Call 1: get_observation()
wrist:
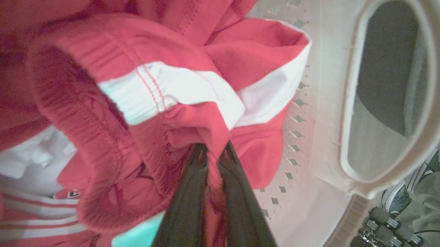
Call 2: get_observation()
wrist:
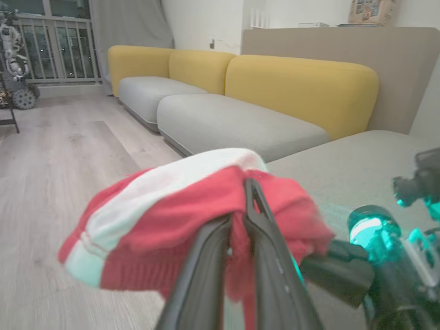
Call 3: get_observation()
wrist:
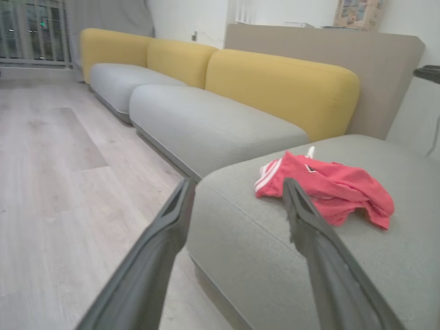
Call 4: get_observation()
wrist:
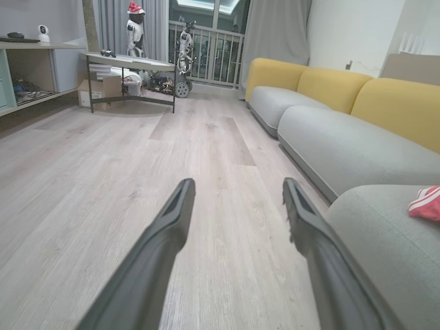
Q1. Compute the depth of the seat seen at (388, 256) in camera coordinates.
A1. 44.0 cm

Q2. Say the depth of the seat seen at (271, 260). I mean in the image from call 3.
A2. 41.9 cm

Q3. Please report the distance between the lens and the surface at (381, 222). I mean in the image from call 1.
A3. 24.4 cm

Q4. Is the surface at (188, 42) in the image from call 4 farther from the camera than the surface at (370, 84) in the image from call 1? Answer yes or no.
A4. yes

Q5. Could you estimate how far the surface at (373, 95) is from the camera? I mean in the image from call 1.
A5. 23.1 cm

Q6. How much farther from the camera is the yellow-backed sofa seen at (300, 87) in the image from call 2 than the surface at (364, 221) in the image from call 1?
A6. 108.4 cm

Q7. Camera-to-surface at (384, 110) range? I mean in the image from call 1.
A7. 22.4 cm

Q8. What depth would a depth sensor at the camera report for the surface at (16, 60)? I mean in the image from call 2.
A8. 246.0 cm

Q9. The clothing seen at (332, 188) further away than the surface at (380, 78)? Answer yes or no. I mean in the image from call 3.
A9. no

